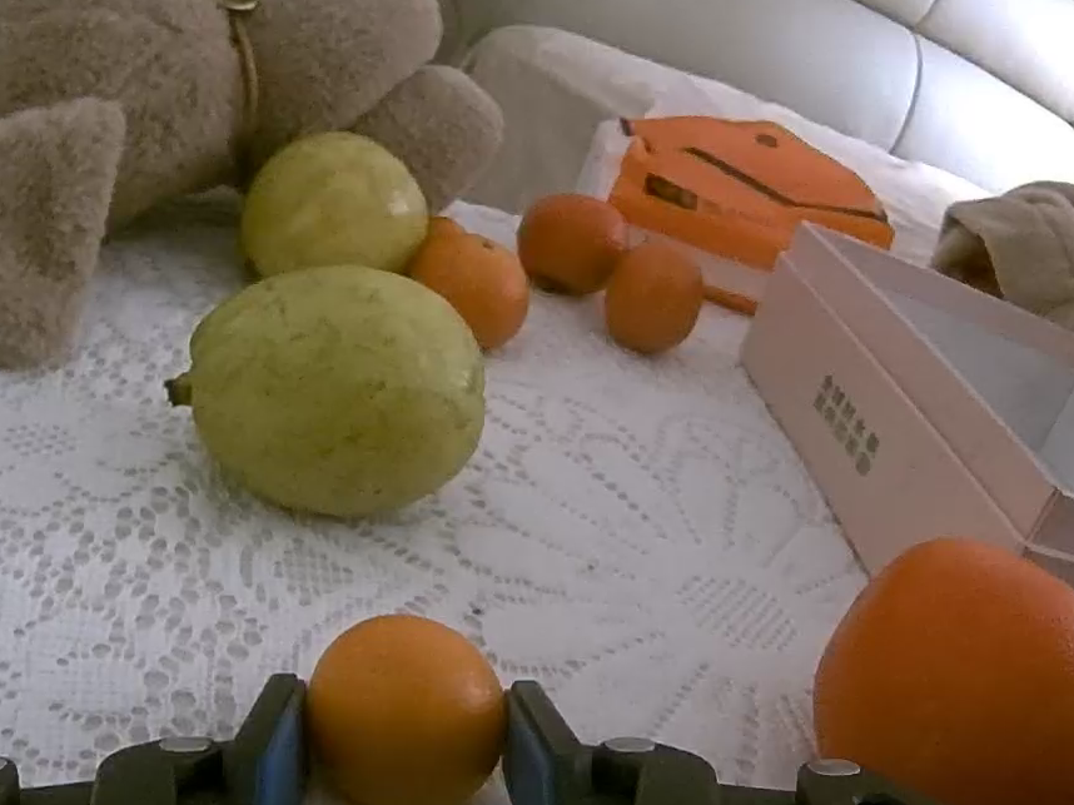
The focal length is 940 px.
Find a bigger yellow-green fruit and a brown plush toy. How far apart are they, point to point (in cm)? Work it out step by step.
Bigger yellow-green fruit: at (334, 386), depth ≈ 19.2 cm
Brown plush toy: at (98, 80), depth ≈ 25.6 cm
Offset in the image plane ≈ 12.9 cm
Depth offset = 25.6 − 19.2 = 6.4 cm
Straight-line distance = √(offset in the image plane² + depth offset²) = √(12.9² + 6.4²) = 14.4 cm
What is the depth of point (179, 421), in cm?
24.0
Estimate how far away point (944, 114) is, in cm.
157.0
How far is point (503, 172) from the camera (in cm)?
121.6
